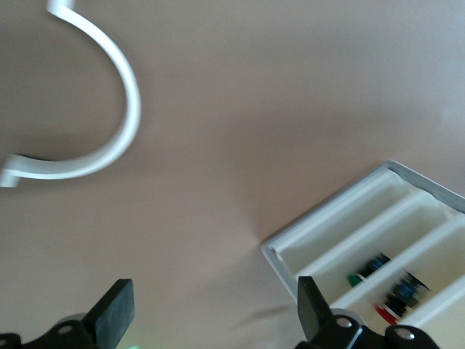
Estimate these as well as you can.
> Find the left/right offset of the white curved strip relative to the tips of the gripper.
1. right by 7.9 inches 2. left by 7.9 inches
2.
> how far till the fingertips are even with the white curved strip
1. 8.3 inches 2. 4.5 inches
2.
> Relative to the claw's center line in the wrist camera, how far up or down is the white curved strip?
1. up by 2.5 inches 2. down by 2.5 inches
1.
